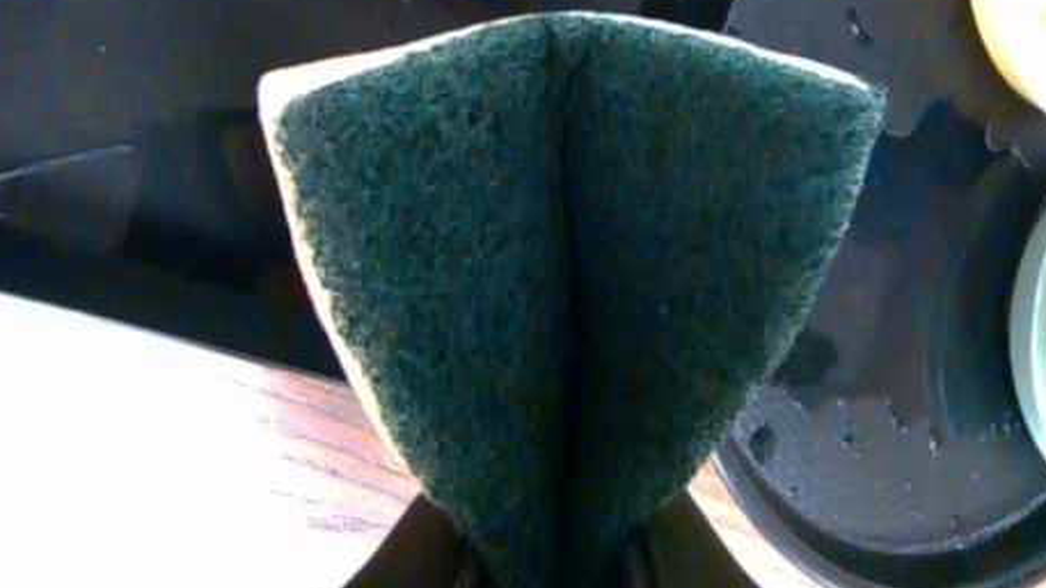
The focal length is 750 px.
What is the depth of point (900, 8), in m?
0.295
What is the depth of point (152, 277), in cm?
18.6
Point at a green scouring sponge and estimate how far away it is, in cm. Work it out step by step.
Pixel: (573, 175)
Edge pixels: (552, 17), (660, 509)
Span in the image = √((660 - 552)² + (509 - 17)²) = 504 px
Real span ≈ 5.1 cm
Distance from the camera = focal length × real span / span in the image = 750 × 5.1 / 504 = 7.6 cm
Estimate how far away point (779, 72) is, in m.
0.070
